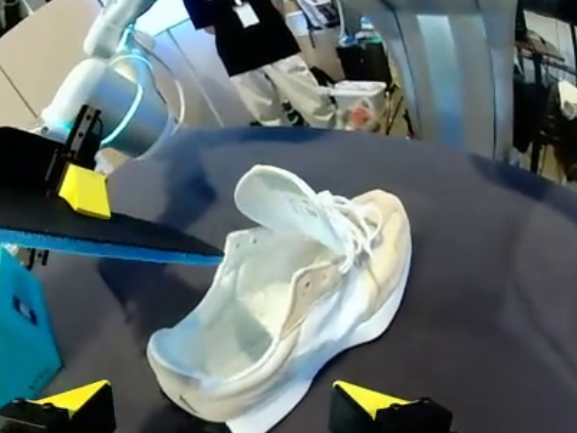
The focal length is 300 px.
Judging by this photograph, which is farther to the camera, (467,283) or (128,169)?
(128,169)

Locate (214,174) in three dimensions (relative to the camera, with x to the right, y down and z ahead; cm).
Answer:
(-14.6, -8.8, 60.0)

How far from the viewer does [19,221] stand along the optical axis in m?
0.072

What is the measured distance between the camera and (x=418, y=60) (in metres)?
0.645

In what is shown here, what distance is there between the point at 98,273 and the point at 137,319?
19.0 cm

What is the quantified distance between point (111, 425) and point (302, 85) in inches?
62.74

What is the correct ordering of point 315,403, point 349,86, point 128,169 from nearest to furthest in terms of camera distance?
point 315,403, point 128,169, point 349,86

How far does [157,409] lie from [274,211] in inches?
9.14

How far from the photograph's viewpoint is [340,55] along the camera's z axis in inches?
91.21

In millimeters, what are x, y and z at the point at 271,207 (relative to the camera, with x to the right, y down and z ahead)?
(-12, -7, 228)

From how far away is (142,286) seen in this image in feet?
1.322

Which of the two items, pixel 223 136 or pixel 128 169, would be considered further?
pixel 128 169

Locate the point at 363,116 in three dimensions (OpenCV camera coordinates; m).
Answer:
(0.570, -0.736, 2.107)

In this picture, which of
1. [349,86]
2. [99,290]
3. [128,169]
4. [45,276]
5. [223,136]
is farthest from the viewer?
[349,86]

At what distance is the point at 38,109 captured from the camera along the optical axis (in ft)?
4.772

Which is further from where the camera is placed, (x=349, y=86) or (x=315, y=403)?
(x=349, y=86)

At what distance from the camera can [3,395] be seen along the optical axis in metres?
0.229

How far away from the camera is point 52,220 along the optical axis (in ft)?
0.288

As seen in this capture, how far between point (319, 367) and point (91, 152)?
0.260 m

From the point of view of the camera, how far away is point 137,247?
0.328 ft

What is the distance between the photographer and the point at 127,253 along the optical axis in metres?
0.096

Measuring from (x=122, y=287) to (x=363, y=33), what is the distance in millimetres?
2852

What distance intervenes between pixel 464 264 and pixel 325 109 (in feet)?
4.797
